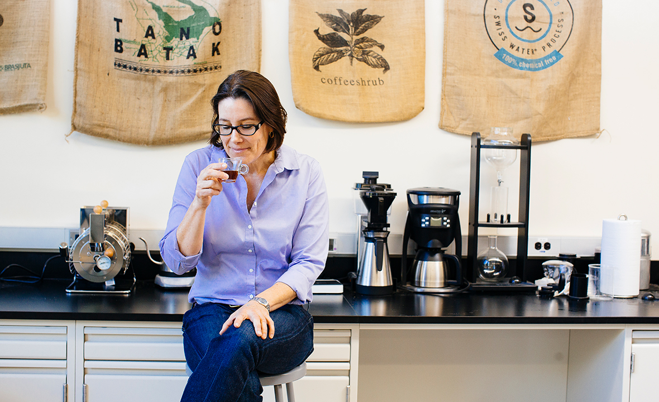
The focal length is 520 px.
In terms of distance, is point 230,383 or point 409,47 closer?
point 230,383

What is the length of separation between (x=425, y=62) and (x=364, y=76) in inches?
12.2

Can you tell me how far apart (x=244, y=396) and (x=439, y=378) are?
146cm

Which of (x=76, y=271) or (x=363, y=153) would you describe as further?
(x=363, y=153)

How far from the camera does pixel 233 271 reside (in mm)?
1691

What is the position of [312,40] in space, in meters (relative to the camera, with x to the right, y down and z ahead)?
(-0.08, -0.74, 2.39)

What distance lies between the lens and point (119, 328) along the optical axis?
183cm

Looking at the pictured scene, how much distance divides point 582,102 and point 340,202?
1.29 meters

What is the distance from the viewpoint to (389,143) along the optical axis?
8.20 feet

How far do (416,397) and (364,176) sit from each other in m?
1.12

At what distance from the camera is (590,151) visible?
2.59m

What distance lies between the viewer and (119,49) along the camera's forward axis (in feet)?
7.64

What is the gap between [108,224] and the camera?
86.0 inches

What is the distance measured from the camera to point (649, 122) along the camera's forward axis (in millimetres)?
2609

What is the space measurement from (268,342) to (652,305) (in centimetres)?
166

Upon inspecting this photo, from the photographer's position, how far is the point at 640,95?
2.60 metres

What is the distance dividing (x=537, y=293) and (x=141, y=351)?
165 cm

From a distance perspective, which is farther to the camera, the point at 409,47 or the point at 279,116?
the point at 409,47

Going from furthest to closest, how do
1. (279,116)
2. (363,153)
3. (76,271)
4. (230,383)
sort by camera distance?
(363,153) → (76,271) → (279,116) → (230,383)

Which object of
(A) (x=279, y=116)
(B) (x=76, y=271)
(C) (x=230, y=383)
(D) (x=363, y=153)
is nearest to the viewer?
(C) (x=230, y=383)

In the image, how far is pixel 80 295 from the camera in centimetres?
206

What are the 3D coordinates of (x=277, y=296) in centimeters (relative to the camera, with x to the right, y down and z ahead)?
(-16, 29, 156)

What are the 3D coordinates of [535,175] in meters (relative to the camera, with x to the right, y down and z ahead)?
(1.03, -0.13, 2.58)
